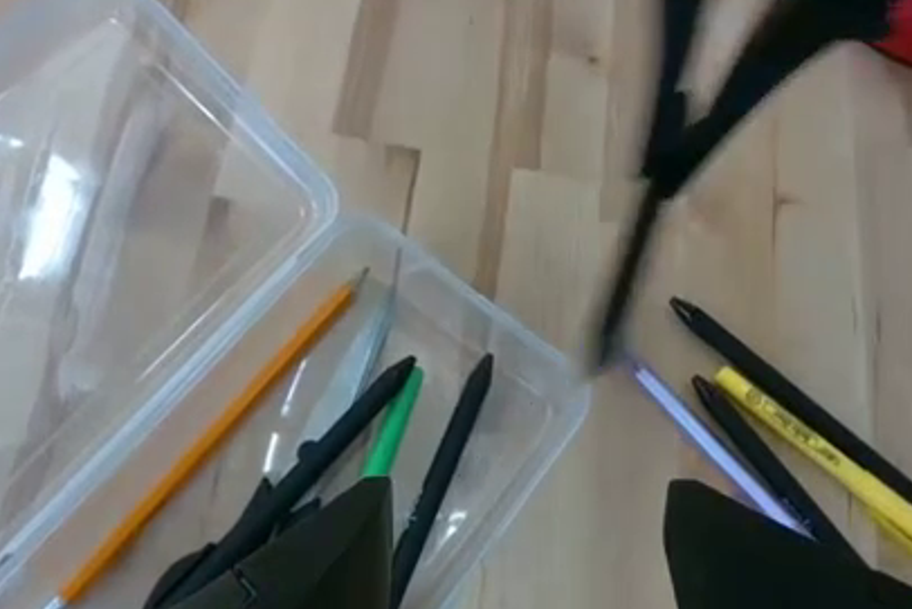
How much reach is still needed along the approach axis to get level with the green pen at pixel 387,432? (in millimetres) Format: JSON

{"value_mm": 179}

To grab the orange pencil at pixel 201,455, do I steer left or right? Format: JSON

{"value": "left"}

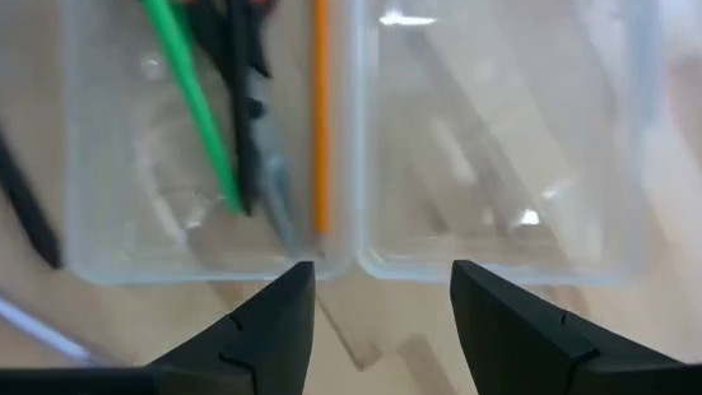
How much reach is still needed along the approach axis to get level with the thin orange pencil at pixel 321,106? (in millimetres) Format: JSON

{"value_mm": 137}

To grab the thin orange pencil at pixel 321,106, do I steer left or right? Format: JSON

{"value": "left"}

